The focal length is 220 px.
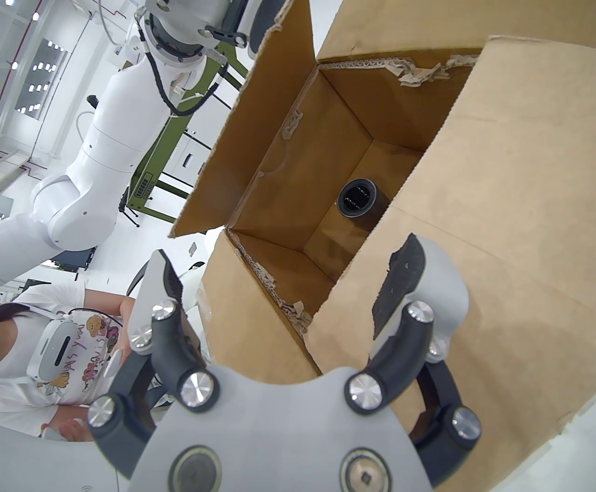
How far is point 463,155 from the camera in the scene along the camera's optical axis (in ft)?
0.367

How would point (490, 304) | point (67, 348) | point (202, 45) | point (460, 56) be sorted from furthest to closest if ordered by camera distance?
point (67, 348) → point (202, 45) → point (460, 56) → point (490, 304)

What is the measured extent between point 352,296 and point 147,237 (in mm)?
3669

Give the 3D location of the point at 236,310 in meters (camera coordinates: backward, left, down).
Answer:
(-0.223, 0.052, 0.074)

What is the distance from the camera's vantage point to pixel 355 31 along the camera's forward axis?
202 mm

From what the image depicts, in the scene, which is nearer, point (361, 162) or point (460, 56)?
point (460, 56)

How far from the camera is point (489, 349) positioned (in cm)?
8.7

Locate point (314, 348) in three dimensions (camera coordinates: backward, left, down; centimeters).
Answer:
(-15.1, -1.8, 7.6)

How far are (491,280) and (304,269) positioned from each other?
0.225m

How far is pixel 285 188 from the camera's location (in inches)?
11.97

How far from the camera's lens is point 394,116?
0.814 ft

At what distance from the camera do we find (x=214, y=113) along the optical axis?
166.7cm

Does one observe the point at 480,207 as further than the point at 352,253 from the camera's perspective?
No

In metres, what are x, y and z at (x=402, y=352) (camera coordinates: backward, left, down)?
(-0.062, -0.033, 0.033)

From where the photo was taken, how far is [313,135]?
11.26 inches

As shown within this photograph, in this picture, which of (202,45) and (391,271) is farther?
(202,45)

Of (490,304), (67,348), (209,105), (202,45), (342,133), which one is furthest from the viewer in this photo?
(209,105)

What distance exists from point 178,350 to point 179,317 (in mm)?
14

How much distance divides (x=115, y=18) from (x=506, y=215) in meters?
6.986

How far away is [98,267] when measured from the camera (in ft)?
12.662

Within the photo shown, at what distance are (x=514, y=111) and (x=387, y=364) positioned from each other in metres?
0.136

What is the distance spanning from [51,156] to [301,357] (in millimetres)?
6794

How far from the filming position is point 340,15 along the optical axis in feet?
0.726
